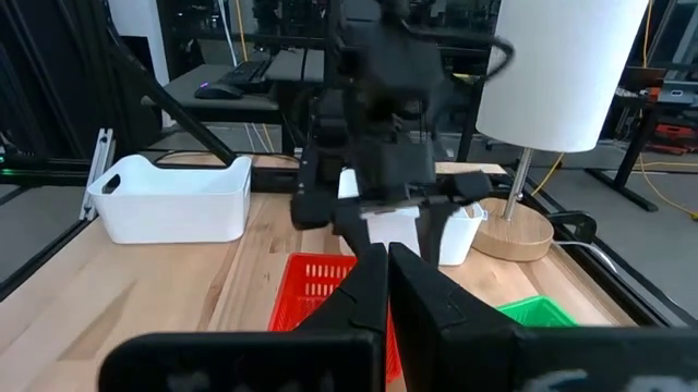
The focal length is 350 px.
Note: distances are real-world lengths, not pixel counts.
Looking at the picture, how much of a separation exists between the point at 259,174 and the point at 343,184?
0.199 metres

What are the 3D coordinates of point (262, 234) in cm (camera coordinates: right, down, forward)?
(-14.1, 5.8, 53.4)

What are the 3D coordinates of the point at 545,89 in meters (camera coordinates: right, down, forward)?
(0.225, -0.127, 0.417)

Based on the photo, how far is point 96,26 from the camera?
503 millimetres

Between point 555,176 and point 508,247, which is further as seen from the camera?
point 555,176

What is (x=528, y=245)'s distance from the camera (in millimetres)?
509

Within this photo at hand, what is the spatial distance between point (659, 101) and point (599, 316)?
276.1 cm

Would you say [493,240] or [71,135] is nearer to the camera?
[493,240]

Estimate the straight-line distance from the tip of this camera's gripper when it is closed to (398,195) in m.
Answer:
0.157

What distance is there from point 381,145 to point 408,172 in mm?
29

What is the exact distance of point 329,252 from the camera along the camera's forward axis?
0.509 meters

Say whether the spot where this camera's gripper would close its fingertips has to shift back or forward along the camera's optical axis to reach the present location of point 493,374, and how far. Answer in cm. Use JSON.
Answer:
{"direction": "back", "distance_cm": 6.8}

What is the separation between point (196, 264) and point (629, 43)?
23.14 inches

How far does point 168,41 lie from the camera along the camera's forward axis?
3.168m

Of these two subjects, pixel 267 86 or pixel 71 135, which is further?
pixel 71 135

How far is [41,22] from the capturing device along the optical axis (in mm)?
2038

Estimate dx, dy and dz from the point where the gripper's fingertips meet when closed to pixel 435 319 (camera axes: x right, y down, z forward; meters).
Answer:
(0.003, 0.003, -0.047)

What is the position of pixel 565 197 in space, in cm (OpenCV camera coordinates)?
(169.5, 1.0, 284.1)

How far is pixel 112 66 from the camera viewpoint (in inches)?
20.96

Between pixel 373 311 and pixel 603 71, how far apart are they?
0.470 m

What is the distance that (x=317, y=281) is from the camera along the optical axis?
1.355ft

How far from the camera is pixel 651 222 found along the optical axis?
2.533m

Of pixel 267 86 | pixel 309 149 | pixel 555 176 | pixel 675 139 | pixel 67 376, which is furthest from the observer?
pixel 675 139

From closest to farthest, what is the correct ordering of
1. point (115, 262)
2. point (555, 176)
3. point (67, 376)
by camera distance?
point (67, 376), point (115, 262), point (555, 176)

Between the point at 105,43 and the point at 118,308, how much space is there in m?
0.389

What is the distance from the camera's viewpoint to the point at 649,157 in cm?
377.5

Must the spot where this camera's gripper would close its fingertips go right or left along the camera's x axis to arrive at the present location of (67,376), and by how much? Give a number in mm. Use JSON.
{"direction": "left", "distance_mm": 270}
